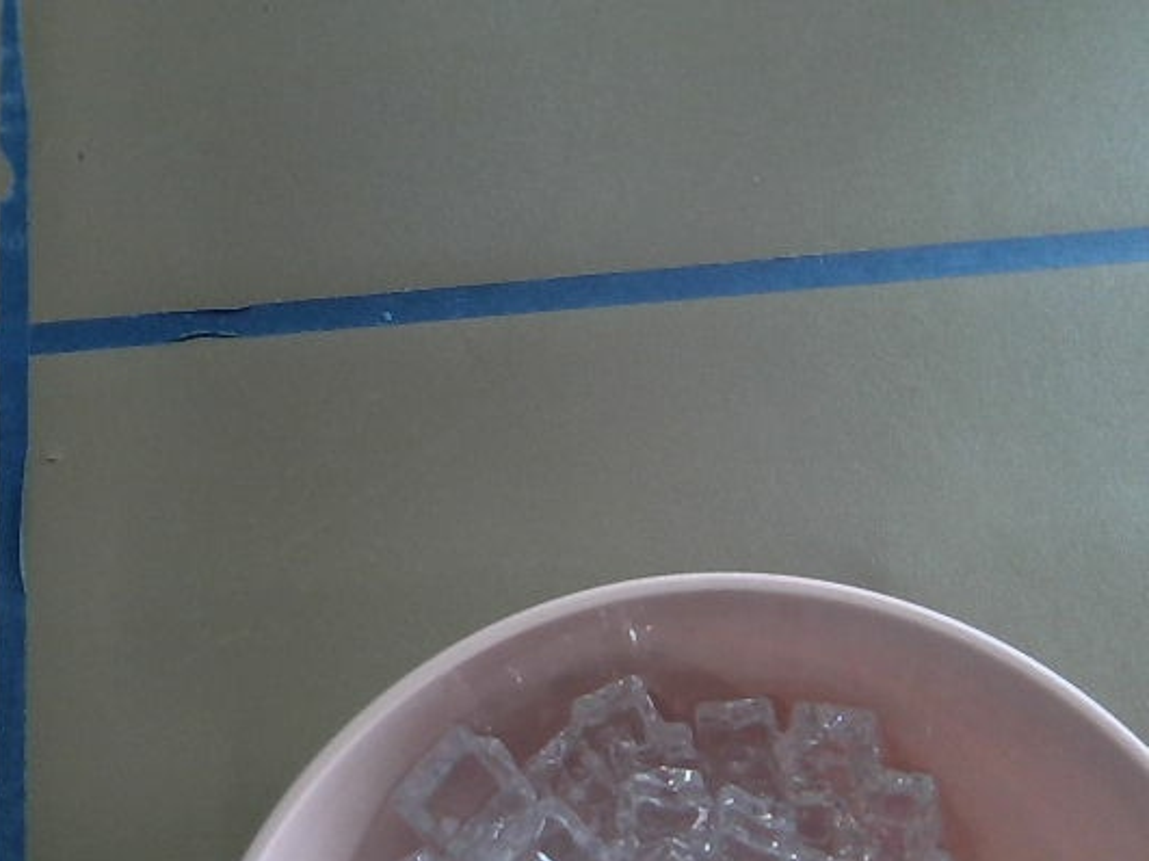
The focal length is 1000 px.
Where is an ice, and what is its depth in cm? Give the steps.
Position in the image: (464, 790)
Opposite edges: (425, 835), (506, 750)
Size in the image = sqrt((506 - 425)^2 + (835 - 750)^2) = 117 px
True size ≈ 2.8 cm
Distance = focal length * true size / size in the image = 1000 * 2.8 / 117 = 23.9 cm
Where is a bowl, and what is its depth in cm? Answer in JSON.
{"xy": [1041, 773], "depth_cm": 20.1}
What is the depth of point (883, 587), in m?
0.283
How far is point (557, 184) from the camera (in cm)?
30.4
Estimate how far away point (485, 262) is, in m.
0.302
